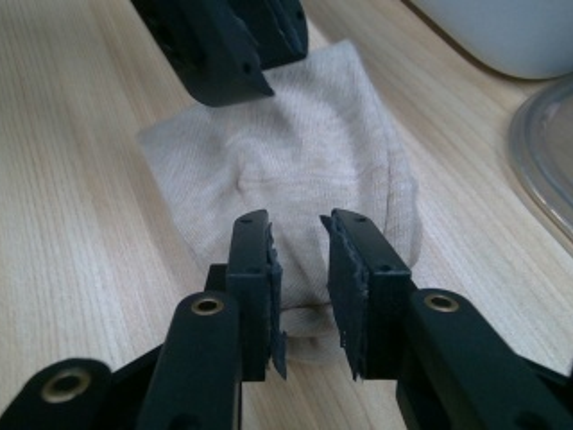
greater camera distance (the spot at x=249, y=276, the spot at x=43, y=352): the spot at x=43, y=352
distance the spot at x=282, y=77 to the spot at x=305, y=276: 7.4 cm
Euclidean the spot at x=181, y=214–the spot at x=138, y=235: 2.9 cm
d(the spot at x=249, y=276, the spot at x=43, y=352): 9.3 cm
depth at the spot at x=376, y=20: 18.7 cm
